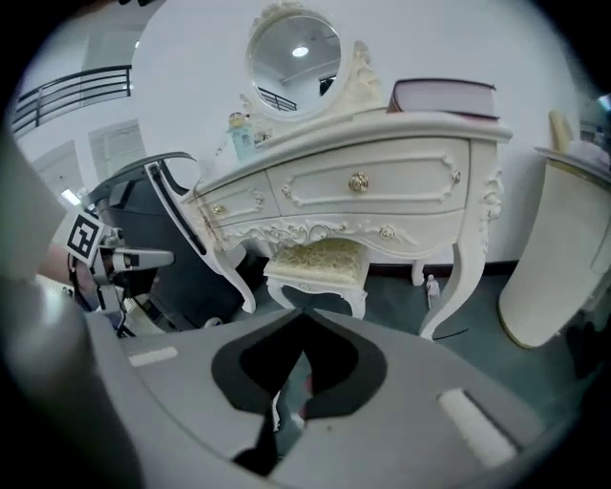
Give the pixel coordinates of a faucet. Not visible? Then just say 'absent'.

absent

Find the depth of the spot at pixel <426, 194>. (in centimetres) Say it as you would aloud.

Nineteen centimetres.

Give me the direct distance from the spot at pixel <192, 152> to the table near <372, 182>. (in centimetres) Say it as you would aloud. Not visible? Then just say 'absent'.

One hundred twenty-six centimetres.

